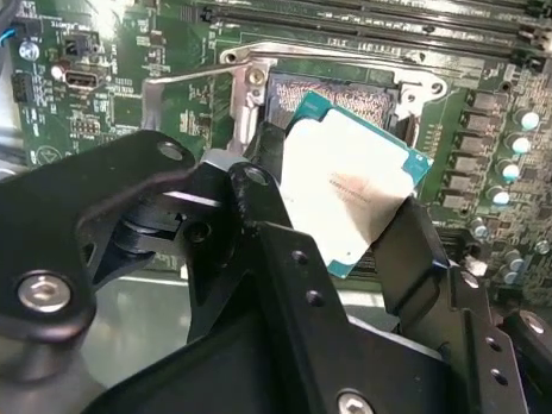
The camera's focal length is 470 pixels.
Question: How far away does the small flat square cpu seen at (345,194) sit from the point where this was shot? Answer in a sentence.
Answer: The camera is 14.6 centimetres from the small flat square cpu seen at (345,194).

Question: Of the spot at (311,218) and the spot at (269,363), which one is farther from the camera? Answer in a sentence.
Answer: The spot at (311,218), it's more distant.

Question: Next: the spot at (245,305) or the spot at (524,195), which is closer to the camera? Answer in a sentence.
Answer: The nearer one is the spot at (245,305).

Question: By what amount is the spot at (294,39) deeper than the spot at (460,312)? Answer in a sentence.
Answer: The spot at (294,39) is 10.5 centimetres farther back.

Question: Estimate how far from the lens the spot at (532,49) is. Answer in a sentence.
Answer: The depth is 19.5 centimetres.

